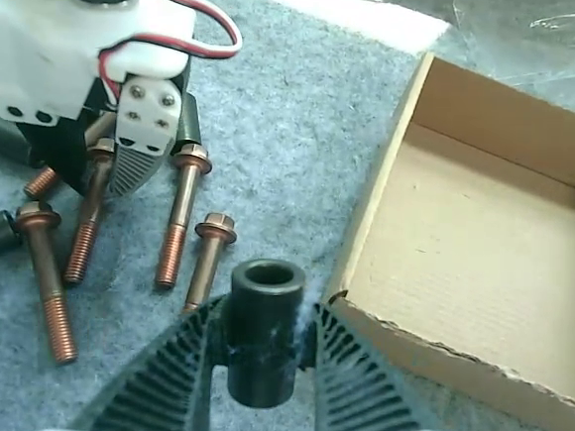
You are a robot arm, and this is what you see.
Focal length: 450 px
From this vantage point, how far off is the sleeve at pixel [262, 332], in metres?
0.106 metres.

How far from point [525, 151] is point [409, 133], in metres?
0.068 metres.

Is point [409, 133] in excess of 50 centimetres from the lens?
No.

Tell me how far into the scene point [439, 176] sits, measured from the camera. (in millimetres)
265 millimetres.

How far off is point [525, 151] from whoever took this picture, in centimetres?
26.9 centimetres.

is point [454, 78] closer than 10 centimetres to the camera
No.

